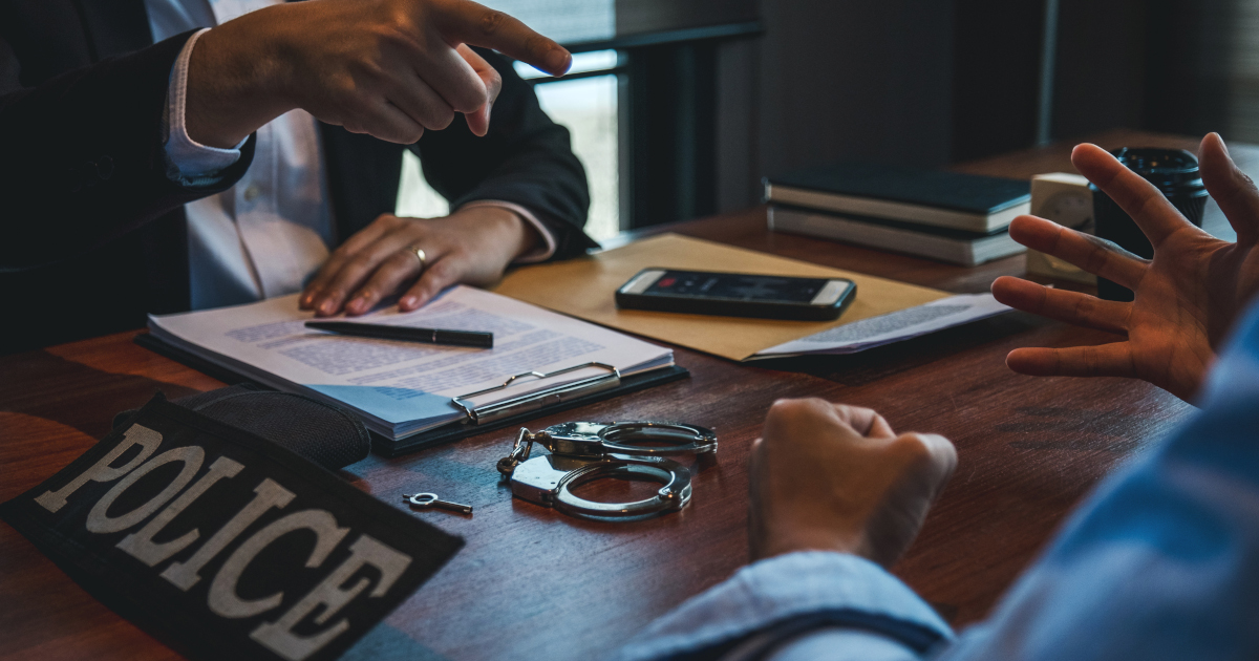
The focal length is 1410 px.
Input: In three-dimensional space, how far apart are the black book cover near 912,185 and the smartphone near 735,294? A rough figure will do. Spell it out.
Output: Eleven inches
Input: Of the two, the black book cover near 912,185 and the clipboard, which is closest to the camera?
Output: The clipboard
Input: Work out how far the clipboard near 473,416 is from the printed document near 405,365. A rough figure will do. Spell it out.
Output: Three inches
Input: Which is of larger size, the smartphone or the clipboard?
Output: The clipboard
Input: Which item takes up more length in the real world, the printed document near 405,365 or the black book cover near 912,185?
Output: The printed document
